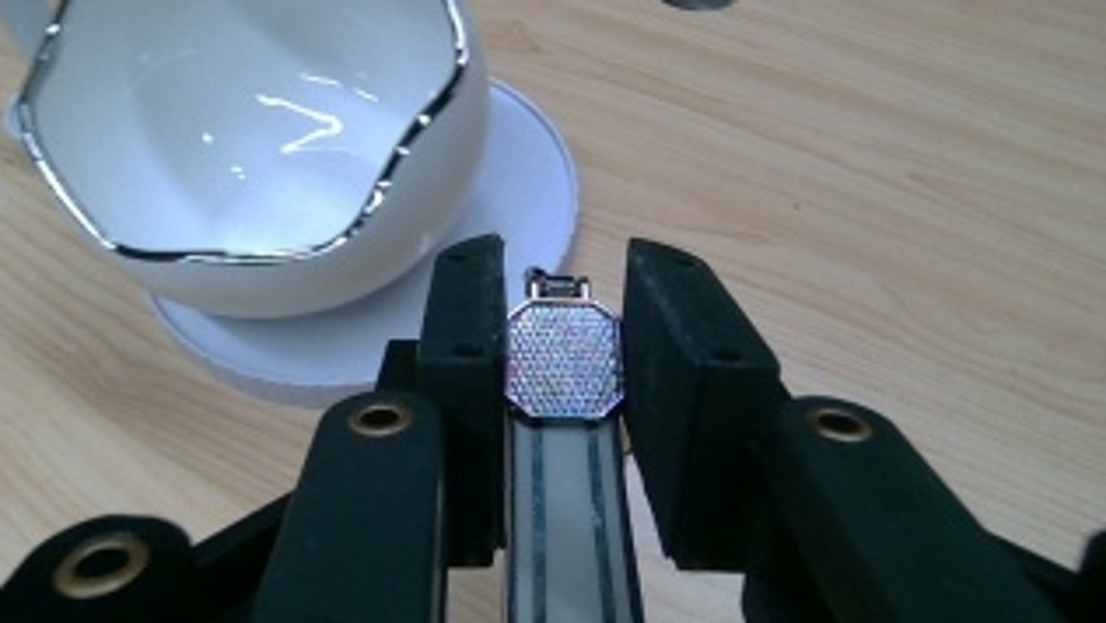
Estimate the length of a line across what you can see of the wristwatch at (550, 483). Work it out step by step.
Physical size ≈ 1.3 cm
Endpoints: (509, 483), (621, 483)
Apparent size = 621 - 509 = 112 px
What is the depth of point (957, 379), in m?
0.251
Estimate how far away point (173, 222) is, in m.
0.264
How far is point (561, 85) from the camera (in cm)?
34.8
